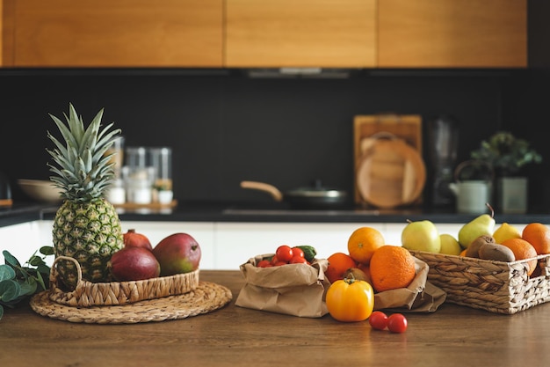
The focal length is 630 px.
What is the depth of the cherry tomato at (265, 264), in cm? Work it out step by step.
Endpoints: (256, 264), (272, 262)
Physical span ≈ 3.4 cm
Apparent span = sqrt((272 - 256)^2 + (264 - 262)^2) = 16 px
Distance from the camera = focal length * physical span / apparent span = 630 * 3.4 / 16 = 133.9 cm
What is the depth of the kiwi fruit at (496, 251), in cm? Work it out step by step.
Endpoints: (478, 251), (515, 256)
Physical span ≈ 7.7 cm
Apparent span = sqrt((515 - 478)^2 + (256 - 251)^2) = 37 px
Distance from the camera = focal length * physical span / apparent span = 630 * 7.7 / 37 = 131.1 cm
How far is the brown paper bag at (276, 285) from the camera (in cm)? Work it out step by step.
Endpoints: (242, 275), (329, 284)
Physical span ≈ 19.0 cm
Apparent span = sqrt((329 - 242)^2 + (284 - 275)^2) = 87 px
Distance from the camera = focal length * physical span / apparent span = 630 * 19.0 / 87 = 137.6 cm
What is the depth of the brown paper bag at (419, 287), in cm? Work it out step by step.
Endpoints: (374, 294), (446, 294)
Physical span ≈ 15.4 cm
Apparent span = 446 - 374 = 72 px
Distance from the camera = focal length * physical span / apparent span = 630 * 15.4 / 72 = 134.8 cm
